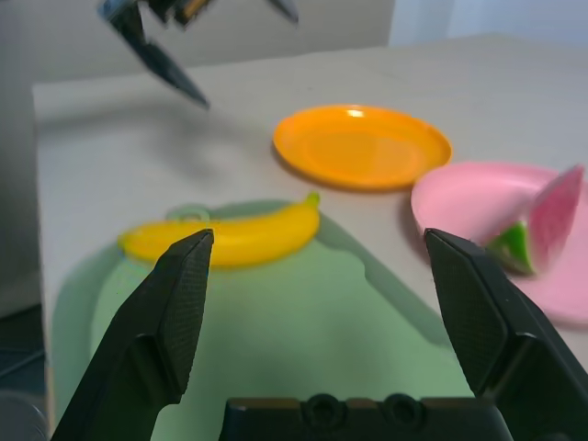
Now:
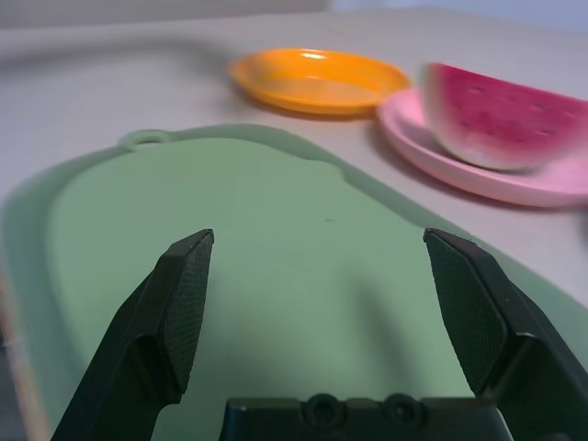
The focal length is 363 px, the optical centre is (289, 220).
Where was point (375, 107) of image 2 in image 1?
[411, 182]
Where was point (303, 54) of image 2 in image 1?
[349, 112]
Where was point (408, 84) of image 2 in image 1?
[448, 156]
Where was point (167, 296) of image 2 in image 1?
on the gripper
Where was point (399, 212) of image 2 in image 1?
[414, 318]
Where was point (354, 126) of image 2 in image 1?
[388, 201]
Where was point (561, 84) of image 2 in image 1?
out of view
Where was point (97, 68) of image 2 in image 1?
[158, 127]
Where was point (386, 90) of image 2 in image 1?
[428, 157]
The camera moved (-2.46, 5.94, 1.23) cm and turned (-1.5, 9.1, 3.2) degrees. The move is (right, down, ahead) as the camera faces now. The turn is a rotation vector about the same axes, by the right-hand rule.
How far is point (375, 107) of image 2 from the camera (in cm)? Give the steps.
Match in image 1: (411, 182)
Lens distortion: small
With the camera's turn undone = (411, 182) rotated by (1.5, -9.1, -3.2) degrees = (347, 169)
Shift in y = 169 - 107 = 62 px
Pixels from centre = 169 - 220 = -51 px
Depth = (focal length * move down - pixels from centre * move ahead) / shift = (363 * 5.94 - (-51) * 1.23) / 62 = (2156.22 - (-62.73)) / 62 = 2218.95 / 62 = 35.8 cm
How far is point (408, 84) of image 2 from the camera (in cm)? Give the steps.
Match in image 1: (448, 156)
Lens distortion: small
With the camera's turn undone = (448, 156) rotated by (1.5, -9.1, -3.2) degrees = (380, 143)
Shift in y = 143 - 84 = 59 px
Pixels from centre = 143 - 220 = -77 px
Depth = (focal length * move down - pixels from centre * move ahead) / shift = (363 * 5.94 - (-77) * 1.23) / 59 = (2156.22 - (-94.71)) / 59 = 2250.93 / 59 = 38.2 cm
